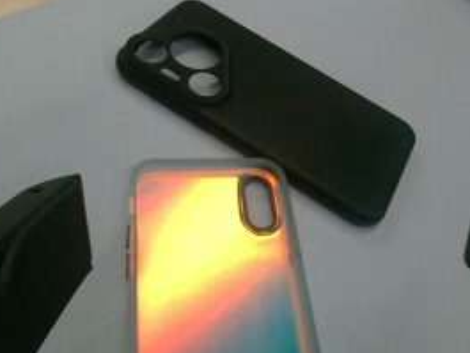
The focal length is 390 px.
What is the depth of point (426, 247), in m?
0.198
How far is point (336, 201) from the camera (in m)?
0.193
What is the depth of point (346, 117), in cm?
21.8
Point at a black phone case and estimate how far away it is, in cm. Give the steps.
Pixel: (281, 114)
Edge pixels: (149, 28), (397, 184)
Size in pixels = sqrt((397 - 149)^2 + (184 - 28)^2) = 293 px
Real size: about 16.2 cm
Distance = focal length * real size / size in pixels = 390 * 16.2 / 293 = 21.6 cm
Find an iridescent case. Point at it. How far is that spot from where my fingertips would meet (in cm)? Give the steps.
Where the fingertips would meet: at (270, 189), depth: about 11.2 cm
Iridescent case: at (224, 323), depth: about 16.1 cm
Ahead = object depth - fingertip depth = 16.1 - 11.2 = 4.9 cm
Right of the fingertips: about -1.5 cm
Down from the fingertips: about 5.7 cm
Straight-line distance = sqrt(ahead^2 + right^2 + down^2) = sqrt(4.9^2 + (-1.5)^2 + 5.7^2) = 7.7 cm
